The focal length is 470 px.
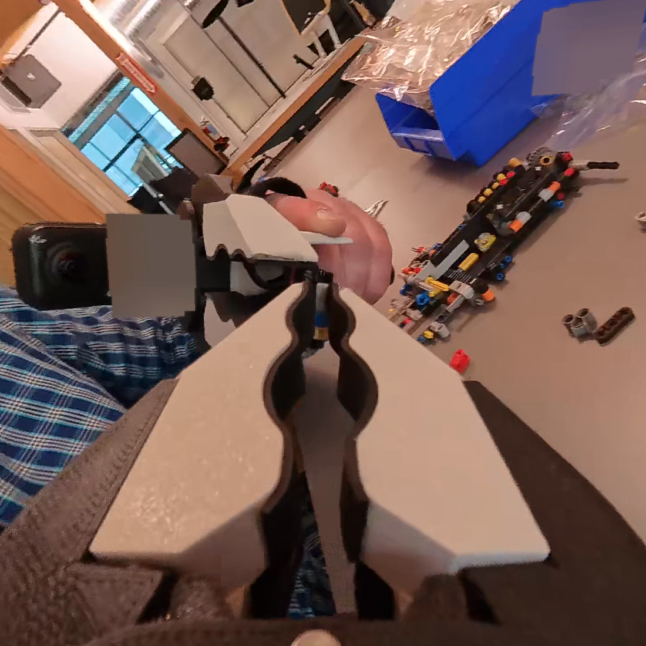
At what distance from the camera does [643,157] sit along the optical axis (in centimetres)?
33.1

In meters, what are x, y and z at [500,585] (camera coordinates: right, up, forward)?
(0.023, -0.034, 0.060)

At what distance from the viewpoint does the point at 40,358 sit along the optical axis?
13.15 inches

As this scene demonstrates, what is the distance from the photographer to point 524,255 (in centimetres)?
34.8

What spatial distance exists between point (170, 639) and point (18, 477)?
0.242m

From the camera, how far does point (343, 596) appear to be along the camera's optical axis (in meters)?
0.253

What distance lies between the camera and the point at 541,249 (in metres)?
0.340

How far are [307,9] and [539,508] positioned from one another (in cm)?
256.8

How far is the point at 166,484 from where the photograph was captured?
72 millimetres

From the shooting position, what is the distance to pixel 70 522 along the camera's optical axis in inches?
2.61

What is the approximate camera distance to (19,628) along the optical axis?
0.054m

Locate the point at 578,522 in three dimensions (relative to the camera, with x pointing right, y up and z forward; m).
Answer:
(0.037, -0.029, 0.067)

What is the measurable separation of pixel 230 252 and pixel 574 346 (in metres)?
0.195

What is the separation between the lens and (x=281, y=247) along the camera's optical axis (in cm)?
16.0

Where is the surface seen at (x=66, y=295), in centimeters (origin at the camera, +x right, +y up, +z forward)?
(-13.2, 1.3, 24.4)
